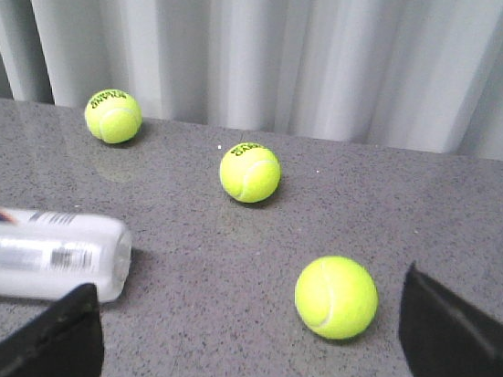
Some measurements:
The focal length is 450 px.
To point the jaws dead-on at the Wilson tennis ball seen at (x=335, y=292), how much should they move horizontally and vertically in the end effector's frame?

right 68 mm, then down 130 mm

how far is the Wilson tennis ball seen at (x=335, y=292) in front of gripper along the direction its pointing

204 mm

